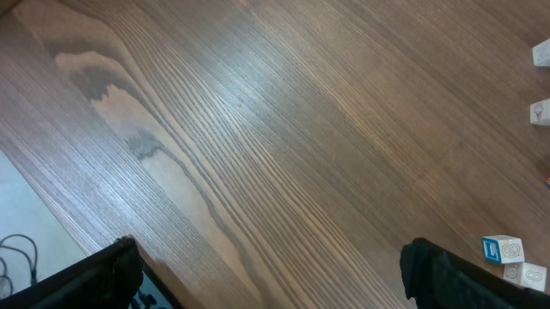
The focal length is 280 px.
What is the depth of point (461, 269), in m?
0.07
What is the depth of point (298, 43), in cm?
43.0
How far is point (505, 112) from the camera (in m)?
0.41
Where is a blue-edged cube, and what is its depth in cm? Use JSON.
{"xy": [503, 247], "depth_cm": 35.8}
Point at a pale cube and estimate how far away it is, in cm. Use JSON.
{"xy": [524, 274], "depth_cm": 35.5}
